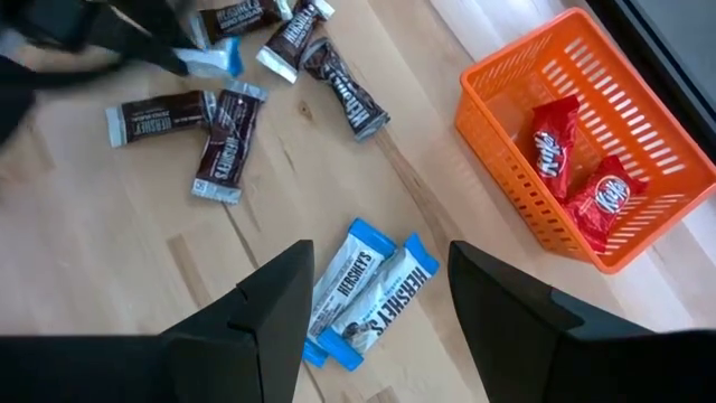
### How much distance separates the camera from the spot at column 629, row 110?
0.257m

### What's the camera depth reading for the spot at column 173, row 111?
0.252m

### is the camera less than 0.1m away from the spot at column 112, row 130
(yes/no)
No

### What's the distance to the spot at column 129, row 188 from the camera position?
0.249m

